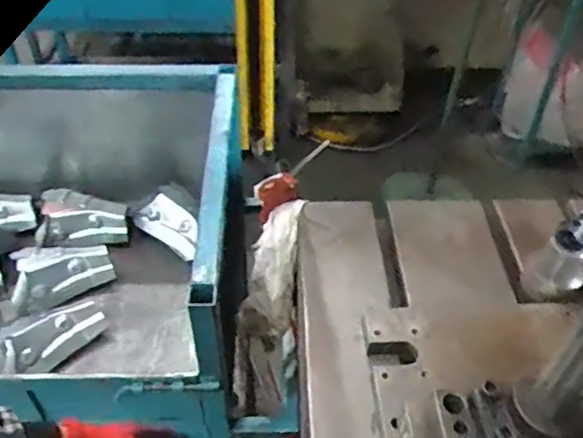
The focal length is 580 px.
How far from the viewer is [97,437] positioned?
1.760 feet

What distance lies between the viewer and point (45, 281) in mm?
1252

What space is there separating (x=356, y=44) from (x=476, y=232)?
1724 millimetres

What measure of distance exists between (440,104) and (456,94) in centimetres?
8.9

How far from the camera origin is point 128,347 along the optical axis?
1.22 m

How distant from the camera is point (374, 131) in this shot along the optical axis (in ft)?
9.37

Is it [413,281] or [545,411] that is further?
[413,281]

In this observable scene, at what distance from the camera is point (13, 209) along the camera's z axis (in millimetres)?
1333

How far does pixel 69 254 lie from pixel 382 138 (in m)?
1.96

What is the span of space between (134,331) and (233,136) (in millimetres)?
484

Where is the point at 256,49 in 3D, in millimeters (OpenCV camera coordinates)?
(-48, -231, 785)

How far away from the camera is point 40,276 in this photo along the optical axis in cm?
124.8

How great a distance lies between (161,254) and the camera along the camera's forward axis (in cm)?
134.5

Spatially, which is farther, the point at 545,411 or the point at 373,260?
the point at 373,260

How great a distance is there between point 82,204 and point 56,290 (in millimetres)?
211

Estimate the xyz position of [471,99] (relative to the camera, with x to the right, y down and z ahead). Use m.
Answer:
(0.876, -0.582, 2.807)

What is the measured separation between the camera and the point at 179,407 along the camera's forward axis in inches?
38.02

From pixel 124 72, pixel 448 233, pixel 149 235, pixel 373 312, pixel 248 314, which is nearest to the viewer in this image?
pixel 373 312

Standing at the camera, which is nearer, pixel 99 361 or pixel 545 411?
pixel 545 411

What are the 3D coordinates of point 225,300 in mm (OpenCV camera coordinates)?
(-161, 200, 1409)

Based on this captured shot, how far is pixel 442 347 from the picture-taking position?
693 mm

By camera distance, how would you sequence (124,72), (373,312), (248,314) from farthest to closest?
(124,72), (248,314), (373,312)

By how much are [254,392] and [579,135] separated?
1775 mm
